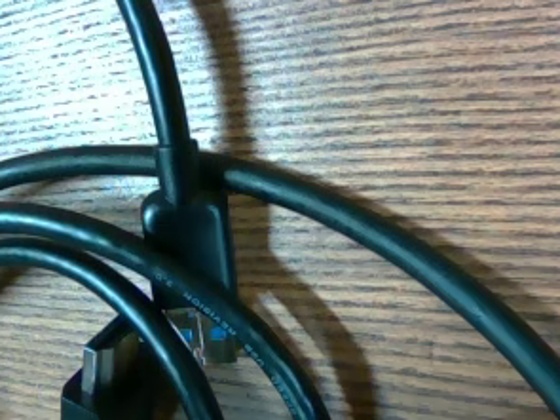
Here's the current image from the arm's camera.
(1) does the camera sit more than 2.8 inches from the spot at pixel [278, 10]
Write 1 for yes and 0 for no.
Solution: 1
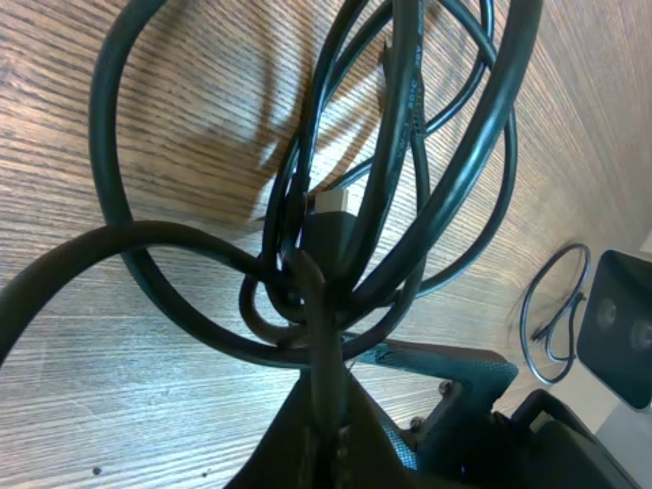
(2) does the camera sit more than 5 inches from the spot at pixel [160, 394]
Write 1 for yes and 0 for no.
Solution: 1
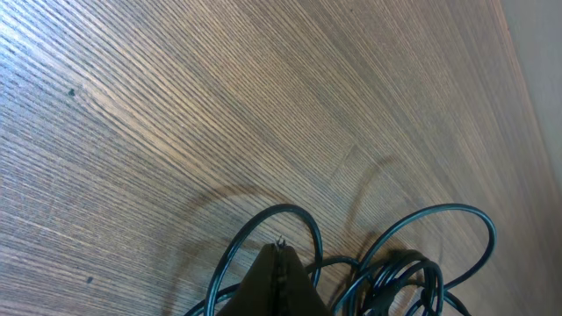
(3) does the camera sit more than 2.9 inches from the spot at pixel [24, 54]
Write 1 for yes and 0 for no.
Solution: 1
